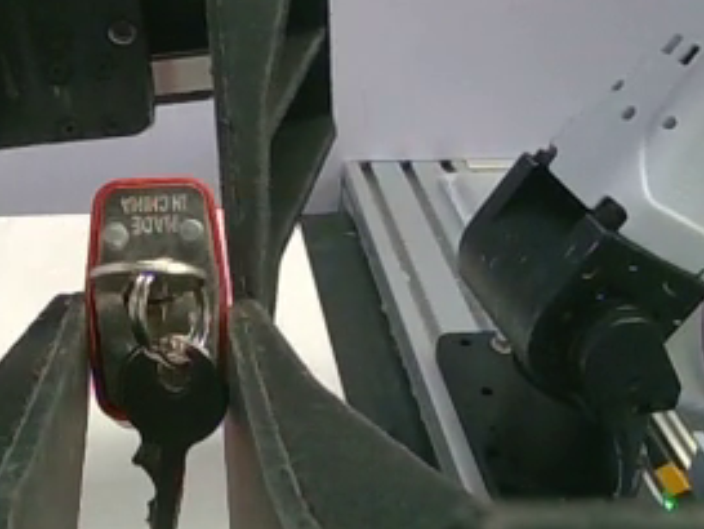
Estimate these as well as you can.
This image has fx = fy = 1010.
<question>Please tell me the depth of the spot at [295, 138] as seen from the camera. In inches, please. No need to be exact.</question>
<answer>About 8 inches.</answer>
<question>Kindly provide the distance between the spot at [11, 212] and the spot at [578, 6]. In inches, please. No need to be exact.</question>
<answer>About 17 inches.</answer>
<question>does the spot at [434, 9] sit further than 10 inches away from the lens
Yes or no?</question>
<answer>Yes.</answer>
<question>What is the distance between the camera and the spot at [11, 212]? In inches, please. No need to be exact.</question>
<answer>About 28 inches.</answer>
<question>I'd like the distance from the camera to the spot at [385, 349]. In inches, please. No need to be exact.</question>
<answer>About 23 inches.</answer>
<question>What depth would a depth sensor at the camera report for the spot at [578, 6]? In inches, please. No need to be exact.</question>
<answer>About 28 inches.</answer>
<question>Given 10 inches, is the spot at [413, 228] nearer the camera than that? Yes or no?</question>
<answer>No.</answer>
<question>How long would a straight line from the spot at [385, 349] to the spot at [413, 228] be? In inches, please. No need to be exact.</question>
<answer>About 4 inches.</answer>
